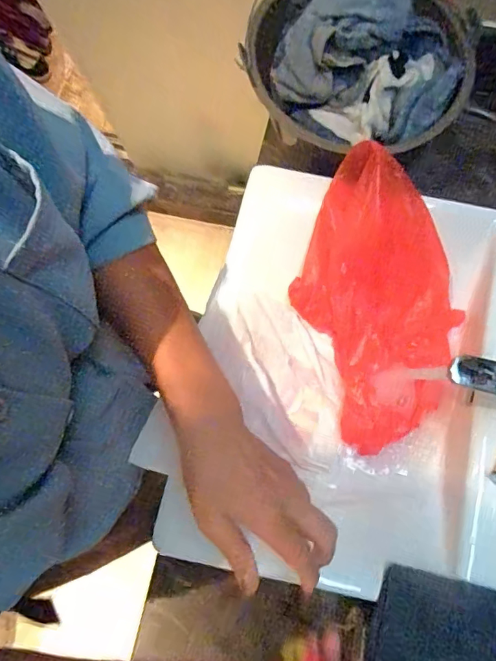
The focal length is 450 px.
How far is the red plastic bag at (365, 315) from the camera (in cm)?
49.0
